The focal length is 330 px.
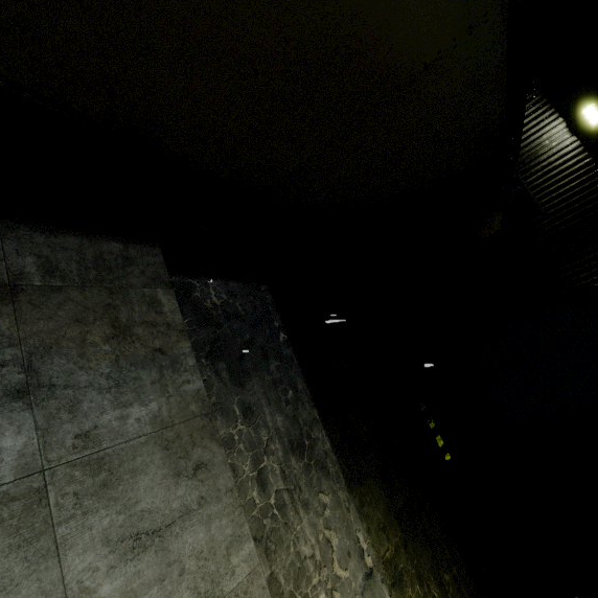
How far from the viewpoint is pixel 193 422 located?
9.29ft

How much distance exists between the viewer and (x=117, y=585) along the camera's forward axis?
1988mm

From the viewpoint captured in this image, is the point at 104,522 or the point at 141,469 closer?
the point at 104,522

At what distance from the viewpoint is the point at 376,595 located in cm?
423

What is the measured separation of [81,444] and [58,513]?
0.38 metres

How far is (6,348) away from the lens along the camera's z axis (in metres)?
2.15

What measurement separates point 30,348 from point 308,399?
364 cm

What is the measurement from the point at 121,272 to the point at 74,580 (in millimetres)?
2163

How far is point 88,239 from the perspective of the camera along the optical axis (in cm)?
293

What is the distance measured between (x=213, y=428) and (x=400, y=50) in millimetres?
3357

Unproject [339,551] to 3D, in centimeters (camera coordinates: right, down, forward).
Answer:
(50, 313, 409)

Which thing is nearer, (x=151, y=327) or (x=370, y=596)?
(x=151, y=327)

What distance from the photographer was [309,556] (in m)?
3.71

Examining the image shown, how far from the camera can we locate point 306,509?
13.1 ft

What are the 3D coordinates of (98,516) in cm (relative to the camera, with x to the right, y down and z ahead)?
(-124, 135, 208)

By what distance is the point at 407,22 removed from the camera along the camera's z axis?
2.29 meters

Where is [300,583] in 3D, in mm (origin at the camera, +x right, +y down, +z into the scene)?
(16, 2982, 3452)

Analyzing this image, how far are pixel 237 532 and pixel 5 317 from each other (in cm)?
230

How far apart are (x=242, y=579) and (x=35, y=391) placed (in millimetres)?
2010

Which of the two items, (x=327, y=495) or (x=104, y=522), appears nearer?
(x=104, y=522)

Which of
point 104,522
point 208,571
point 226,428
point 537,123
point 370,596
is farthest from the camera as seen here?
point 537,123

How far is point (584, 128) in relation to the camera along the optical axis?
7.99m

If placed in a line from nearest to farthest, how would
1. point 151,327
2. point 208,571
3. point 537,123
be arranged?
point 208,571, point 151,327, point 537,123
